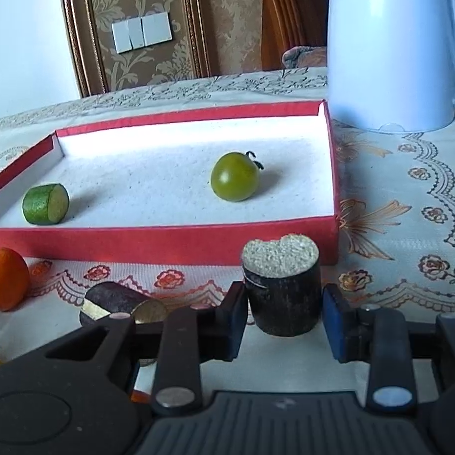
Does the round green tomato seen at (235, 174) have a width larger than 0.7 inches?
yes
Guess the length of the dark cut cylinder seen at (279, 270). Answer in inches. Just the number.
1.5
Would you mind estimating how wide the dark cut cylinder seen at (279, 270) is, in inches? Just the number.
1.0
